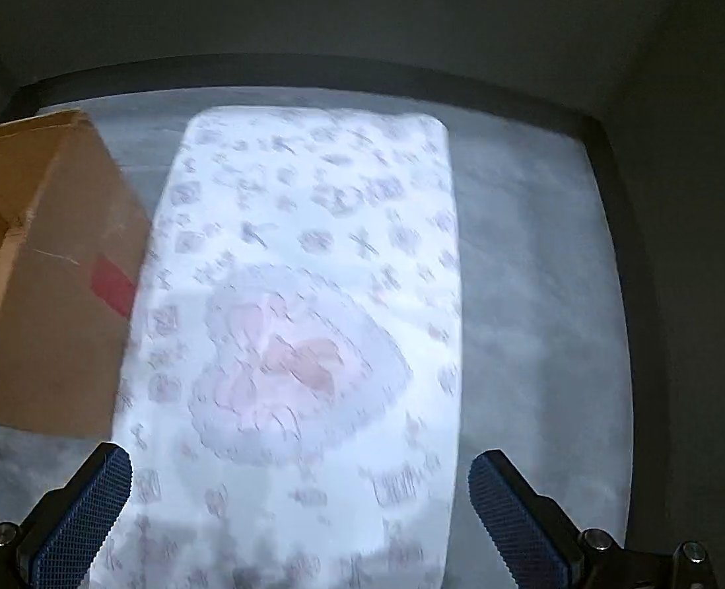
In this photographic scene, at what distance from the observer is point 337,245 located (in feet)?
1.629

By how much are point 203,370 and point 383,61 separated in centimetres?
47.6

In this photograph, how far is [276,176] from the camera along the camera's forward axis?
20.88 inches

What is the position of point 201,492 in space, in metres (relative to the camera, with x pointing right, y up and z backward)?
(-0.165, -0.208, -0.367)

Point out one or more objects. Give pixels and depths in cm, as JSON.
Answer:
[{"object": "bench", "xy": [541, 312], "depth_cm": 49.4}]

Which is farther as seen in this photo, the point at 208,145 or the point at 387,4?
the point at 208,145

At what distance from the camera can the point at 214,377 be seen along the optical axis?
417mm

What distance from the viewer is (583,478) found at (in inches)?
16.40

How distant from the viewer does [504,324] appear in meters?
0.481

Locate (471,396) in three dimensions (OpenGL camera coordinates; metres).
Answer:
(0.126, -0.112, -0.442)

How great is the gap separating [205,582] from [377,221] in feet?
1.560

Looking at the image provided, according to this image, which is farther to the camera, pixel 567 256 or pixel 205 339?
pixel 567 256

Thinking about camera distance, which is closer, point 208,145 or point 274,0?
point 274,0

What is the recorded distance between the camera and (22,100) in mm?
490

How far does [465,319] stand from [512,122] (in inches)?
15.36

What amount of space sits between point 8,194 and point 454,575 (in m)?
0.716

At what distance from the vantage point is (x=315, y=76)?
1.911ft

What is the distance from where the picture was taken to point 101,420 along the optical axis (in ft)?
1.137
